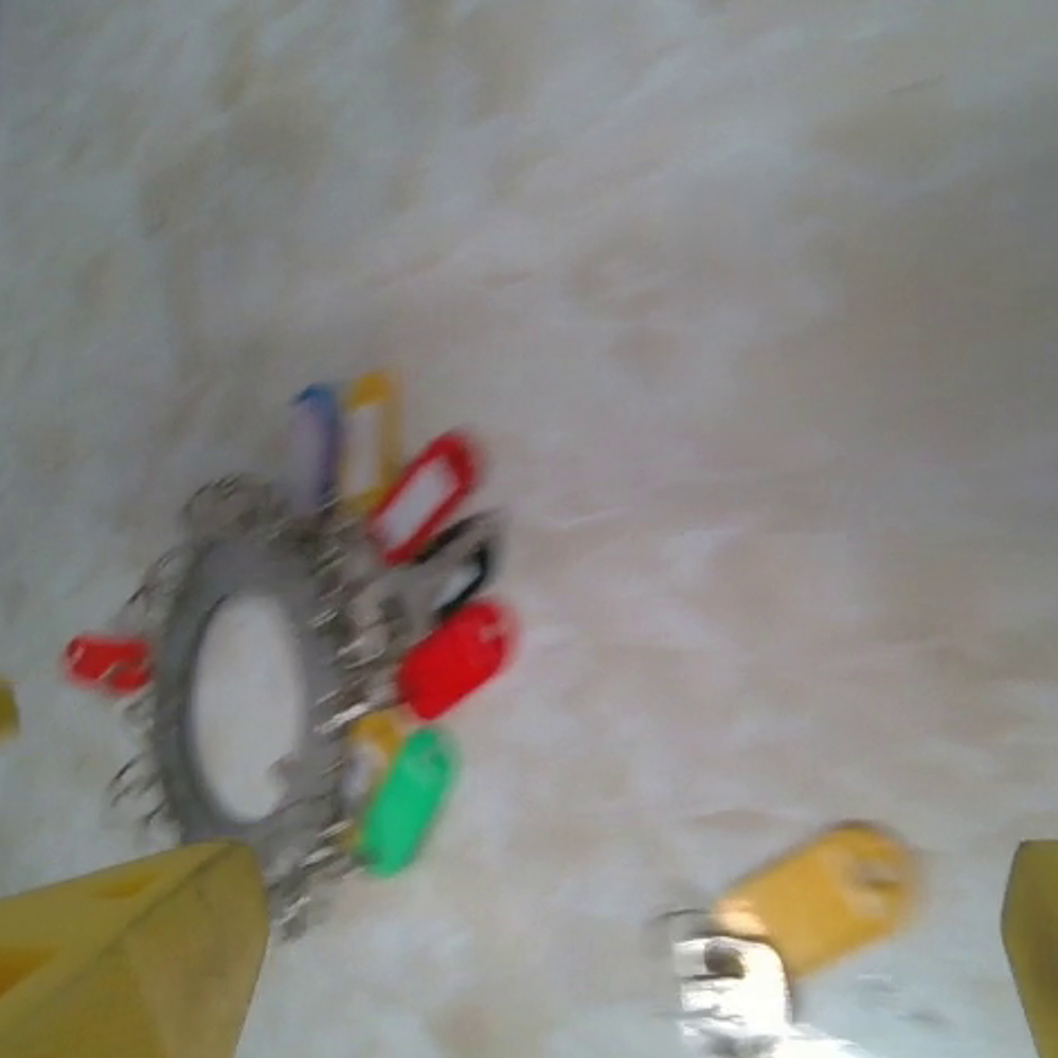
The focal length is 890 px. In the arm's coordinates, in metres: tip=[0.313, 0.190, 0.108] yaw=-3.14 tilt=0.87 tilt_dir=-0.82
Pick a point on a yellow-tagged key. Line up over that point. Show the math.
Yellow-tagged key: pixel (838, 890)
Where the gripper would land: (954, 789)
Error right in the picture ≈ -0.024 m
Error up in the picture ≈ -0.022 m
Picture right, in the arm's axes = (cos(yaw), sin(yaw)) = (cos(-3.14), sin(-3.14)) = (-1.000, -0.002)
Picture up, in the arm's axes = (-sin(yaw), cos(yaw)) = (0.002, -1.000)
Move = error right × picture right + error up × picture up = -0.024 × (-1.000, -0.002) + (-0.022) × (0.002, -1.000) = (0.024, 0.022) m
Target = tip + move = (0.313, 0.190) + (0.024, 0.022) = (0.337, 0.212) m
Distance to move = √(0.024² + 0.022²) = 0.033 m
Lined up before moving (within 0.02 m)? 0.033 ≥ 0.02, so no
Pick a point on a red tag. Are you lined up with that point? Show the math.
Red tag: pixel (467, 651)
Where the gripper would land: (954, 789)
Error right in the picture ≈ -0.136 m
Error up in the picture ≈ 0.029 m
Picture right, in the arm's axes = (cos(yaw), sin(yaw)) = (cos(-3.14), sin(-3.14)) = (-1.000, -0.002)
Picture up, in the arm's axes = (-sin(yaw), cos(yaw)) = (0.002, -1.000)
Move = error right × picture right + error up × picture up = -0.136 × (-1.000, -0.002) + 0.029 × (0.002, -1.000) = (0.136, -0.029) m
Target = tip + move = (0.313, 0.190) + (0.136, -0.029) = (0.449, 0.161) m
Distance to move = √(0.136² + (-0.029)²) = 0.139 m
Lined up (within 0.02 m)? 0.139 ≥ 0.02, so no
